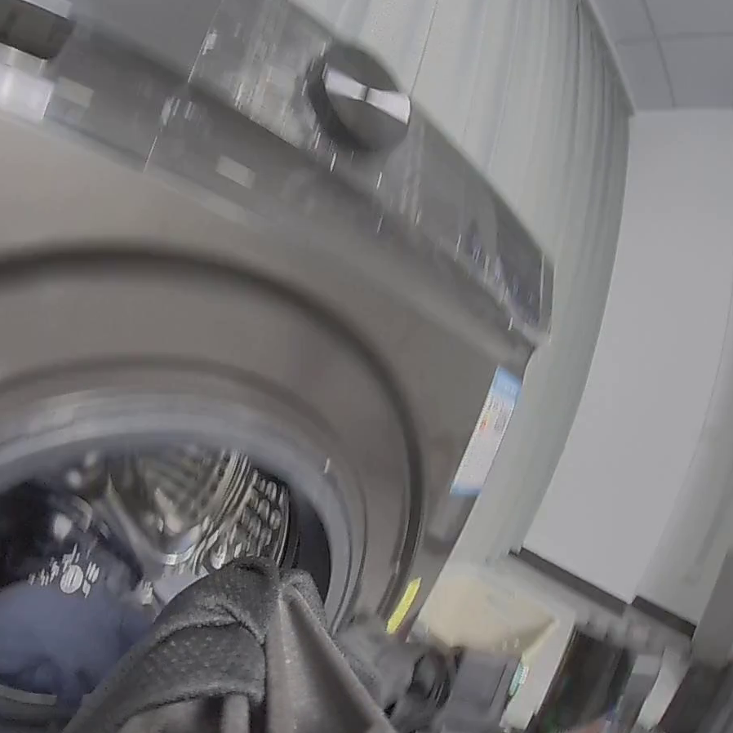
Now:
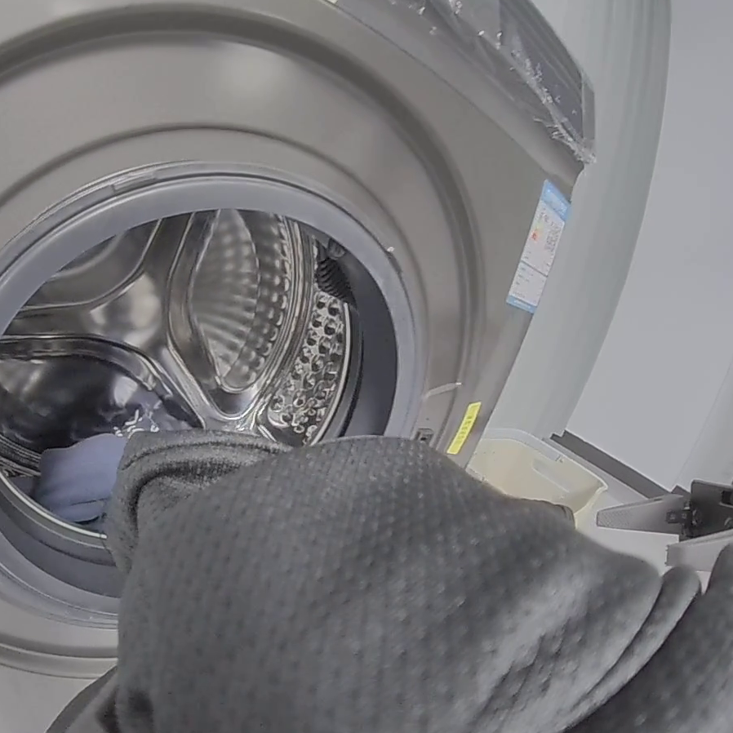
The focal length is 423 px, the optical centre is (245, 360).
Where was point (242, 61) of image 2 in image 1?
[186, 293]
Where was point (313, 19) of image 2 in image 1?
[262, 251]
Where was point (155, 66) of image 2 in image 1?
[91, 297]
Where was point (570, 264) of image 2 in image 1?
[525, 393]
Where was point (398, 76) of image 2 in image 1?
[349, 299]
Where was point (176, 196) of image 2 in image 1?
[109, 433]
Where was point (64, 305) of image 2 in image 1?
hidden
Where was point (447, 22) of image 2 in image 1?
[407, 237]
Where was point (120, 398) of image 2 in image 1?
[58, 532]
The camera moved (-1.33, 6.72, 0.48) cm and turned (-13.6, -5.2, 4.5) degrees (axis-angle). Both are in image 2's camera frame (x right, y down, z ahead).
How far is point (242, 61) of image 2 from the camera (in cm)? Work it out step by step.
In image 1: (186, 293)
Lens distortion: too large to triangulate
Depth by eye ≈ 17.4 cm
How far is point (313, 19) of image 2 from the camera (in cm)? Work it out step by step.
In image 1: (262, 251)
Lens distortion: too large to triangulate
Depth by eye ≈ 16.7 cm
